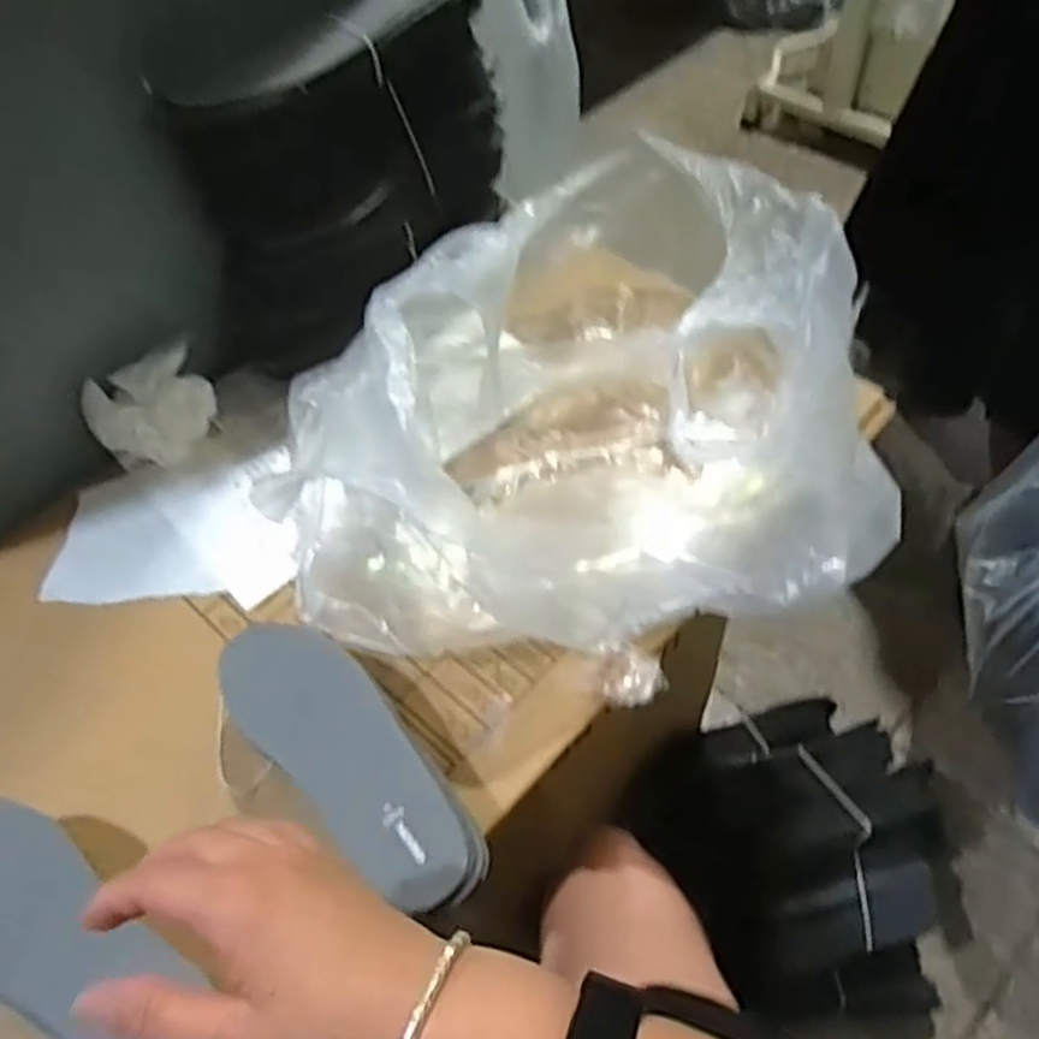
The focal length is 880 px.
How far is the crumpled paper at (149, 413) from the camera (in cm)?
68.1
